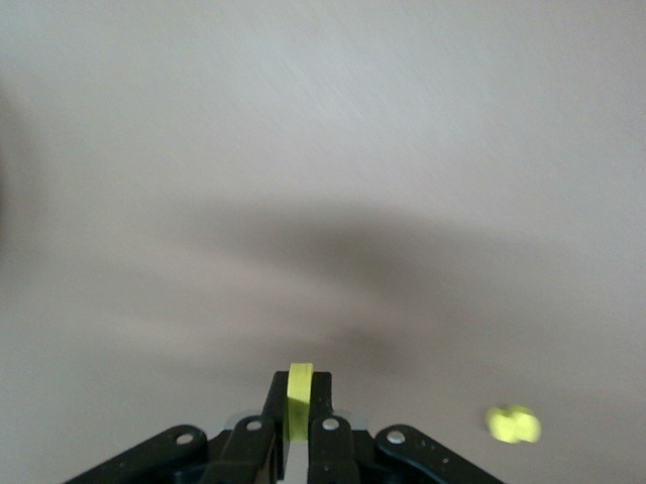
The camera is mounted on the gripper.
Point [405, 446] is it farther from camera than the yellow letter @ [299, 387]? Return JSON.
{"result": false}
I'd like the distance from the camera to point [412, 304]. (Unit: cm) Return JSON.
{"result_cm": 23.1}
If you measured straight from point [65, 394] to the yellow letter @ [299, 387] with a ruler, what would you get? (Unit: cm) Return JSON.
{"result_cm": 20.8}
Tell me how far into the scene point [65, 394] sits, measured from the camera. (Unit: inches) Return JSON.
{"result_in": 10.2}
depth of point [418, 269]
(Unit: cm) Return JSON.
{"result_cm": 22.7}
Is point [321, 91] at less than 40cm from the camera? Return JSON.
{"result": true}
